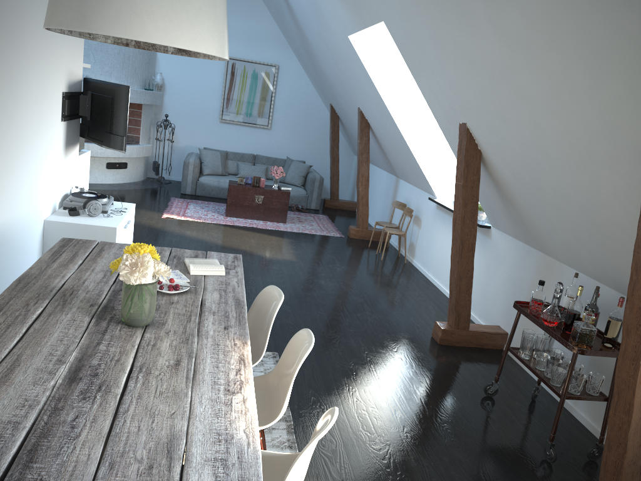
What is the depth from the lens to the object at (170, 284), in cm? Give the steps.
Opposite edges: (158, 285), (186, 284)
Actual span across the view ≈ 14.8 cm
Apparent span = √((186 - 158)² + (285 - 284)²) = 28 px
Focal length ≈ 560 px
Distance from the camera = focal length · actual span / apparent span = 560 · 14.8 / 28 = 296.0 cm
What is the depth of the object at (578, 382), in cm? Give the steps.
Opposite edges: (583, 374), (576, 395)
Actual span across the view ≈ 13.4 cm
Apparent span = √((583 - 576)² + (395 - 374)²) = 22 px
Distance from the camera = focal length · actual span / apparent span = 560 · 13.4 / 22 = 341.1 cm
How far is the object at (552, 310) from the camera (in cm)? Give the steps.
Opposite edges: (562, 283), (543, 322)
Actual span across the view ≈ 27.5 cm
Apparent span = √((562 - 543)² + (322 - 283)²) = 43 px
Distance from the camera = focal length · actual span / apparent span = 560 · 27.5 / 43 = 358.1 cm
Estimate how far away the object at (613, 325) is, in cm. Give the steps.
Opposite edges: (622, 296), (607, 348)
Actual span across the view ≈ 32.1 cm
Apparent span = √((622 - 607)² + (348 - 296)²) = 54 px
Distance from the camera = focal length · actual span / apparent span = 560 · 32.1 / 54 = 332.9 cm
